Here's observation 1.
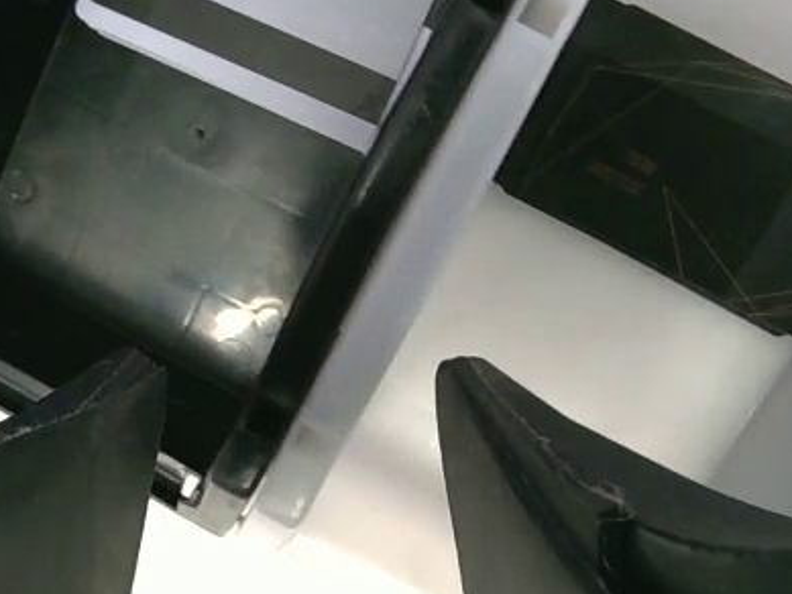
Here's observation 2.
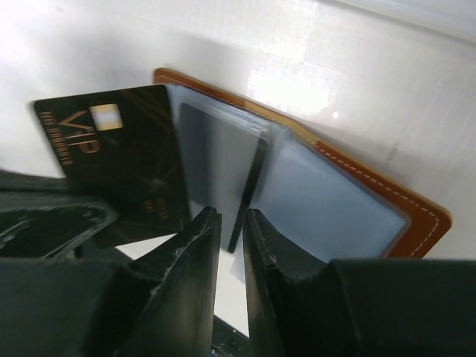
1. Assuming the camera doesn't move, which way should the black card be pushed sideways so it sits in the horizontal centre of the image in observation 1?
left
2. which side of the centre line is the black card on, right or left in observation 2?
left
